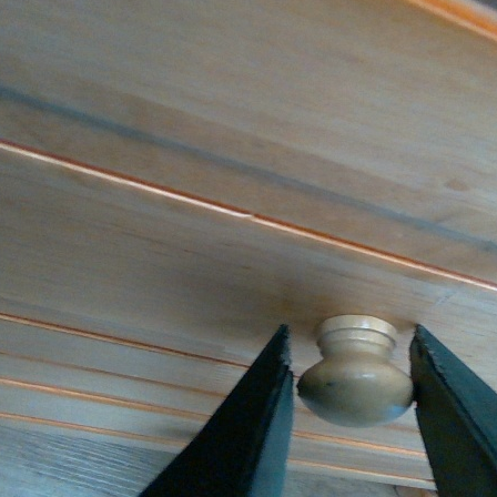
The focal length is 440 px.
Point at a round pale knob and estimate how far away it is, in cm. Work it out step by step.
Position in the image: (357, 384)
Edge pixels: (355, 314), (355, 426)
Size in the image = 426 - 314 = 112 px
True size ≈ 2.3 cm
Depth = focal length * true size / size in the image = 440 * 2.3 / 112 = 9.0 cm
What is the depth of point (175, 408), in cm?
17.5
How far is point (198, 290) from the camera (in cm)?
8.9
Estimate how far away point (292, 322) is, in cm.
10.1
